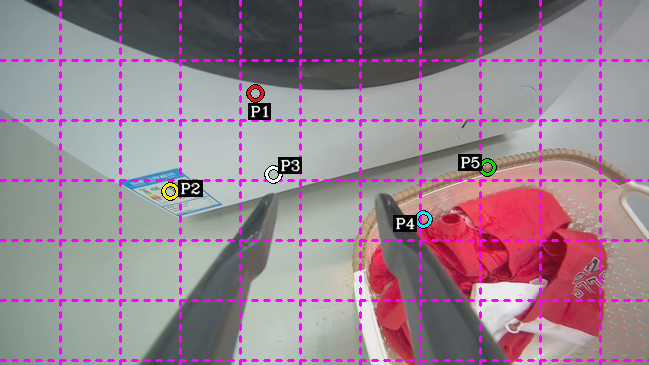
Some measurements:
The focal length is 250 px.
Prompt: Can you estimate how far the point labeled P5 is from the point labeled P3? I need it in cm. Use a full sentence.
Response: Between the point labeled P3 and the point labeled P5, the distance is 22.3 cm.

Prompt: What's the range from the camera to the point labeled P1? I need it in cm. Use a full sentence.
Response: The photo places the point labeled P1 at a depth of 17.2 cm.

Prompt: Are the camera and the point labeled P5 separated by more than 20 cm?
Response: Yes.

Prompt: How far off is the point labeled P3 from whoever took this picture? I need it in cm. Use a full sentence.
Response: The camera is separated from the point labeled P3 by 27.5 cm.

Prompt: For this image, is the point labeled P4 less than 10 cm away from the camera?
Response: No.

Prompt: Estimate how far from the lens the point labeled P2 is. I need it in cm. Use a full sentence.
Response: The distance between the lens and the point labeled P2 is 26.1 cm.

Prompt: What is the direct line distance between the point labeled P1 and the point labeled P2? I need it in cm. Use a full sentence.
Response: Taking depth into account, the point labeled P1 and the point labeled P2 are 16.4 cm apart.

